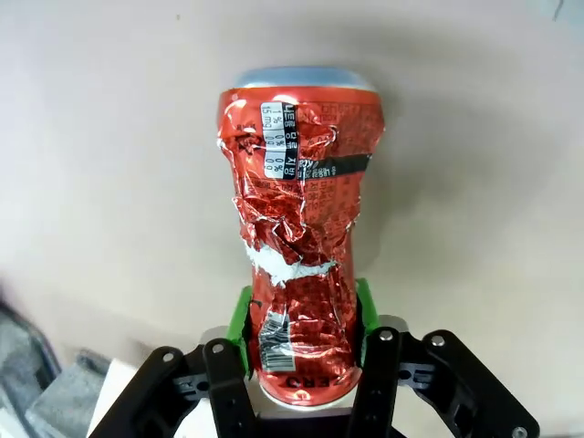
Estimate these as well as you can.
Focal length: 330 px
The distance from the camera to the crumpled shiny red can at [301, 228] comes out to 10.9cm.
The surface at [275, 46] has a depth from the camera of 13.5cm.
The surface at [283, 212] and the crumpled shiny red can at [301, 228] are 0.8cm apart.
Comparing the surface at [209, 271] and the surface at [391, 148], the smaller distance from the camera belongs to the surface at [391, 148].
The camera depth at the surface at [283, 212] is 10.7cm.
